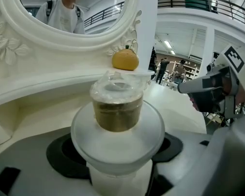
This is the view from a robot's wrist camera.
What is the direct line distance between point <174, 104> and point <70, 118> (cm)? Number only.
36.7

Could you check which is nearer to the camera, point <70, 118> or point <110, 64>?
point <70, 118>

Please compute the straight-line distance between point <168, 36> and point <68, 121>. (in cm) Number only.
481.2

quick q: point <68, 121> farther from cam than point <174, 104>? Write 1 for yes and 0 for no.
0

